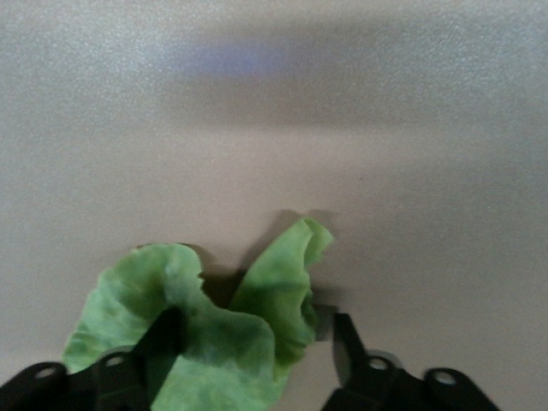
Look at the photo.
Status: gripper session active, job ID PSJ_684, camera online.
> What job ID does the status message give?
PSJ_684
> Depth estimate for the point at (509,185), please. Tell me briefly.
5.0 inches or so.
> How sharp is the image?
The image is somewhat soft and grainy rather than crisp.
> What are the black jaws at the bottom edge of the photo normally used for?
They are normally used for gripping and picking up objects.
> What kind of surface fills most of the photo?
A plain, smooth greyish-beige surface
